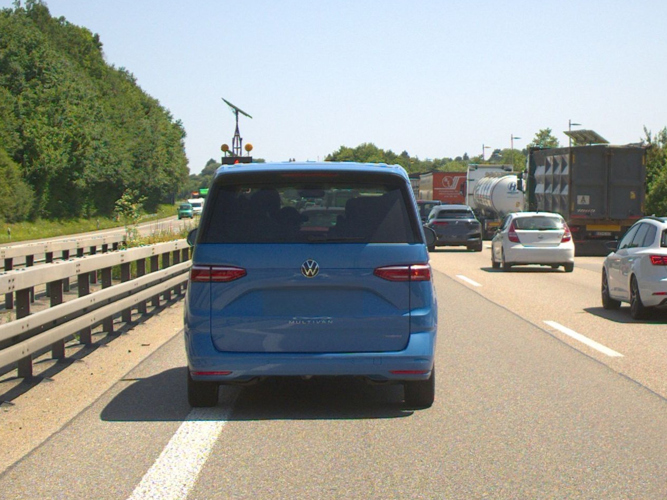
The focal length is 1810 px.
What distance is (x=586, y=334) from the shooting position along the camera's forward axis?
852 inches

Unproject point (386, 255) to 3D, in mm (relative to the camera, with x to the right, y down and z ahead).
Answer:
(375, 37, 12808)

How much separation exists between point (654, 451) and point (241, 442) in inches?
104

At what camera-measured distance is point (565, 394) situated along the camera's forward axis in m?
14.9

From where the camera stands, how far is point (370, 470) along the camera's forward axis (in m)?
10.6

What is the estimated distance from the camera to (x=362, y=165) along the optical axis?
43.0 feet

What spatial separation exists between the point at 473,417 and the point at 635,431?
130cm

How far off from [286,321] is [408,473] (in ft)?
8.58

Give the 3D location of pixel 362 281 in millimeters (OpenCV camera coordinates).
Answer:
(202, 222, 12800)

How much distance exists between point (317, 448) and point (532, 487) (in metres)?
1.98

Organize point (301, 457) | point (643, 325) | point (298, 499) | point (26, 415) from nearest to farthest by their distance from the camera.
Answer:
point (298, 499), point (301, 457), point (26, 415), point (643, 325)

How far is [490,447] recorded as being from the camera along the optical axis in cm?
1157

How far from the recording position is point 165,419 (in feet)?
43.0

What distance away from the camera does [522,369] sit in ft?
56.4

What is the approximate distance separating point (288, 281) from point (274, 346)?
46cm

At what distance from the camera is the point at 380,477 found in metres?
10.2

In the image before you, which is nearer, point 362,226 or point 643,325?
point 362,226

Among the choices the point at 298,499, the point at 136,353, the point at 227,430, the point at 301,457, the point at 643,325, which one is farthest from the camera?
the point at 643,325

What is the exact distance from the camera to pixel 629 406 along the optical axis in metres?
14.0

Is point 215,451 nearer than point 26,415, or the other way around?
point 215,451

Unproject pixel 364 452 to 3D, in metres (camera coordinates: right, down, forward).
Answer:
(0.19, 1.26, 11.35)

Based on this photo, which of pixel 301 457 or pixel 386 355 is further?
pixel 386 355

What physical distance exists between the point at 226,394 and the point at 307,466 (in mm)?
2717
